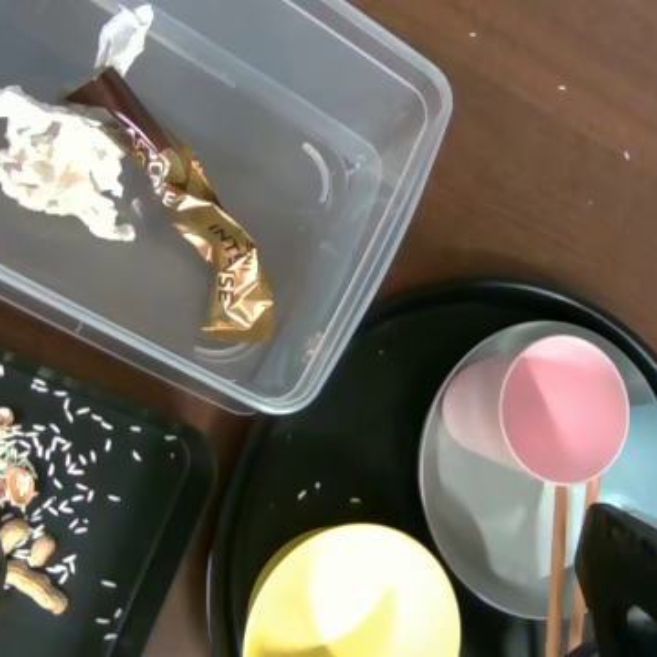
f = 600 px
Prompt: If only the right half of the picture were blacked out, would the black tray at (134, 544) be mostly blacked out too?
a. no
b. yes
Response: a

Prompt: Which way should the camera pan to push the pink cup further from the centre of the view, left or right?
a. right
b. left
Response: b

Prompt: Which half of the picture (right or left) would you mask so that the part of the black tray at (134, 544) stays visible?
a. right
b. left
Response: a

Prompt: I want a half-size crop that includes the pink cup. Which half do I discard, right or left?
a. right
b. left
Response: b

